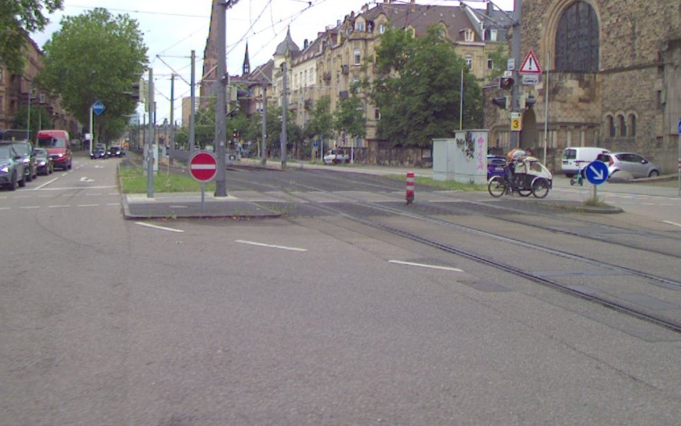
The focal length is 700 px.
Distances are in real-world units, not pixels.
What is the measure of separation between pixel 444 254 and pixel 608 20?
43.9 metres

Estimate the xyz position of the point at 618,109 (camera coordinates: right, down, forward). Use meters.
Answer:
(18.09, -6.64, 47.86)

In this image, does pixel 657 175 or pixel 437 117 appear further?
pixel 437 117

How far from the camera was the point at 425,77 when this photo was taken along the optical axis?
60567 millimetres

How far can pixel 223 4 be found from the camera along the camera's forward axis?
1927cm

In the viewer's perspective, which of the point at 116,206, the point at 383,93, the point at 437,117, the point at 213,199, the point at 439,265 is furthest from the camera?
the point at 383,93

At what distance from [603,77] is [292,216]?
40091 millimetres

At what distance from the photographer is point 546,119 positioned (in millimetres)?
49170

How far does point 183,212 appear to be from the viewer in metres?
14.4

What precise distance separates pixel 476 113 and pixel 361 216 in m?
63.9

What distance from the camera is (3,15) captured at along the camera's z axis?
133 feet

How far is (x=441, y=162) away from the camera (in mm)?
30970

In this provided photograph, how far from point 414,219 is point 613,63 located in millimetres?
38776

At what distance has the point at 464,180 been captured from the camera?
2848cm

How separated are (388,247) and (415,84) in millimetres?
54056

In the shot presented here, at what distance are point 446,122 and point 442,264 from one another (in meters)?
53.0

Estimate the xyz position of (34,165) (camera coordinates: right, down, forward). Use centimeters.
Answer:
(-1582, -234, 3506)

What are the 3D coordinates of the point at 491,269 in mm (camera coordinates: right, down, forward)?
(1764, 633, 8690)

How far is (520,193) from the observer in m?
22.5

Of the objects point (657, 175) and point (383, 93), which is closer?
point (657, 175)

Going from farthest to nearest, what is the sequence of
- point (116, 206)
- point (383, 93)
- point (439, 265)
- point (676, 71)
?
point (383, 93) → point (676, 71) → point (116, 206) → point (439, 265)

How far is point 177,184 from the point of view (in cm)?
2281

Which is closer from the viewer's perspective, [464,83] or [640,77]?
[640,77]
